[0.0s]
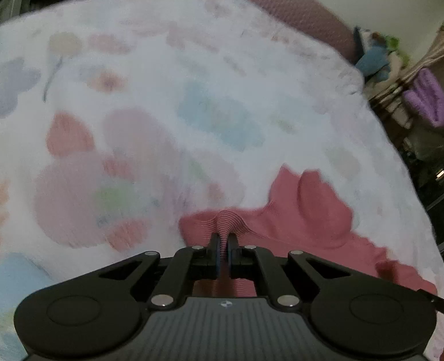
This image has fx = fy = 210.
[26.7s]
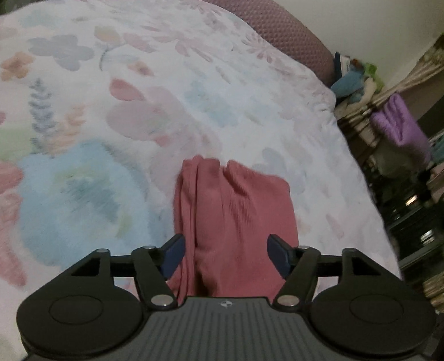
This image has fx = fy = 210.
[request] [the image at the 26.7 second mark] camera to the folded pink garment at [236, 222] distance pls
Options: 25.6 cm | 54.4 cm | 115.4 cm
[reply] 25.6 cm
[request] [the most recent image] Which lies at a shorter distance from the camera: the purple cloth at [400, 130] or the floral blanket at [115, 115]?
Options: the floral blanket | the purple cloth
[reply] the floral blanket
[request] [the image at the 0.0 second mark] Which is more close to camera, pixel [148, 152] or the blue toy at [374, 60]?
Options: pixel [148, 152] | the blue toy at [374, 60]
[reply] pixel [148, 152]
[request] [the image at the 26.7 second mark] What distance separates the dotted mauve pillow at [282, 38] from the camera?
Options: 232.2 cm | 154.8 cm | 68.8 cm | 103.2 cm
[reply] 154.8 cm
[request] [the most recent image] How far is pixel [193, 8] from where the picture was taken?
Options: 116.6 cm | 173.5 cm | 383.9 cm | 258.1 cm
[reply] 116.6 cm
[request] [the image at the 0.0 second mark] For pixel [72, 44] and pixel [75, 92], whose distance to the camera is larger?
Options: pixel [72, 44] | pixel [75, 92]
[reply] pixel [72, 44]
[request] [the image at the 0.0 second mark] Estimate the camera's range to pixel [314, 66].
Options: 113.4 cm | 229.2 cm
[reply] 113.4 cm
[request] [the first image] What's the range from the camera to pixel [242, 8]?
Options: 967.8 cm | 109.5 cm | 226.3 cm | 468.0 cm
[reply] 109.5 cm
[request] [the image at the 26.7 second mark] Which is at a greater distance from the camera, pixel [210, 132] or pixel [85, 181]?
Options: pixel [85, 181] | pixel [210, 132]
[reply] pixel [210, 132]
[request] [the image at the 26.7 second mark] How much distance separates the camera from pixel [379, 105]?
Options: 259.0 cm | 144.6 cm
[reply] 144.6 cm
